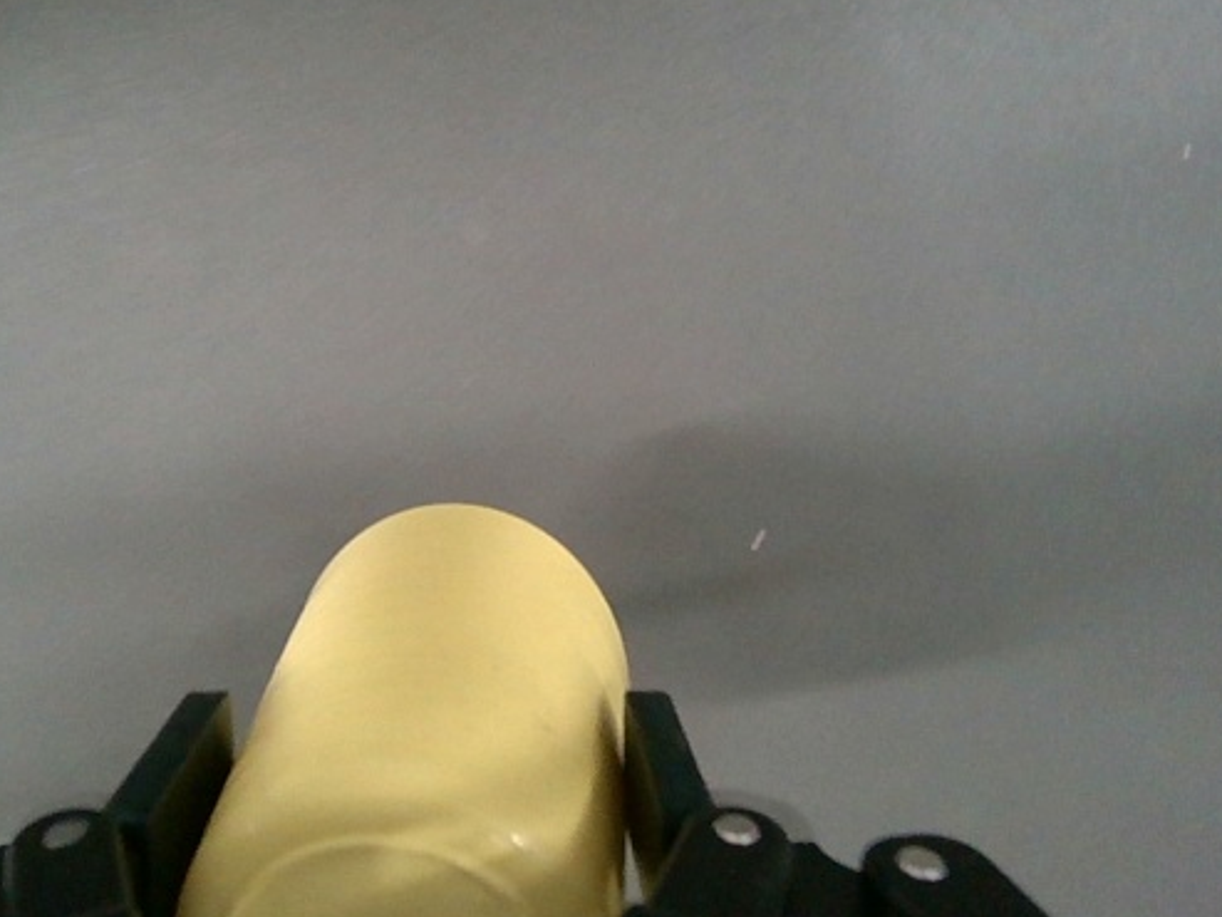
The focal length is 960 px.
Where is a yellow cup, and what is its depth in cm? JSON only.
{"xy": [417, 829], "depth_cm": 11.5}
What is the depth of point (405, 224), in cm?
26.5
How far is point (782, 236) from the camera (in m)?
0.252
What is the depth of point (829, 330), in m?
0.256
